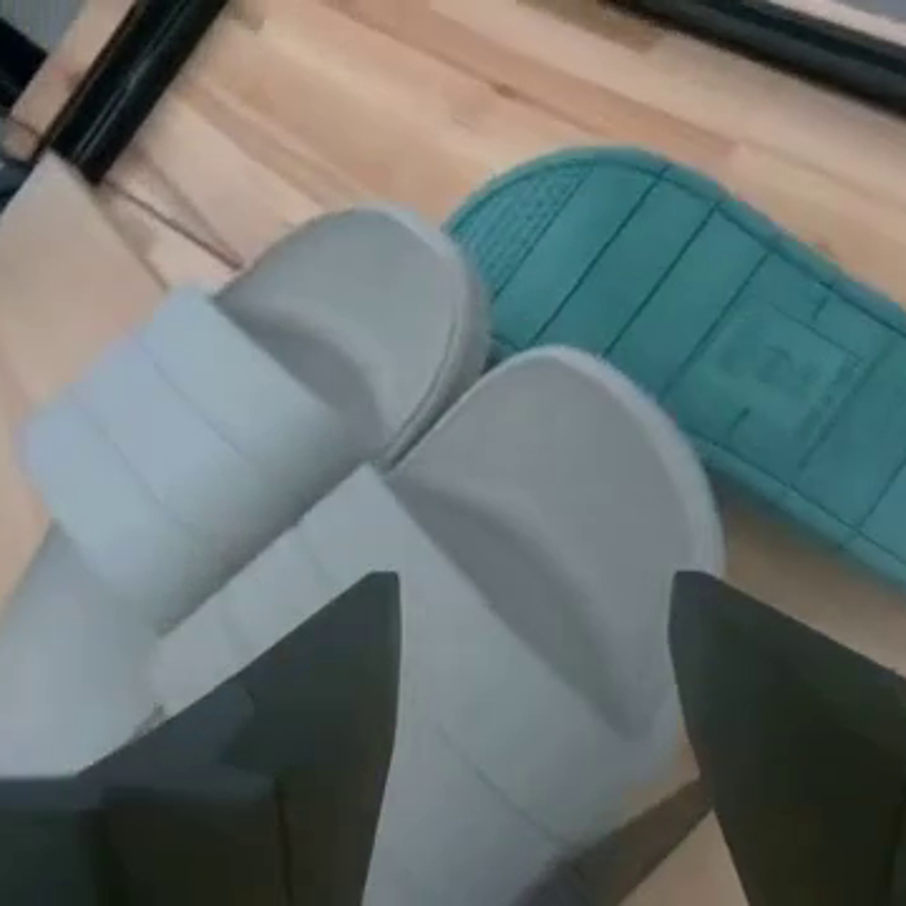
Prompt: Is the separation between the teal slide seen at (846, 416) and the tool tip below 0.1 metres?
A. Yes B. No
Response: B

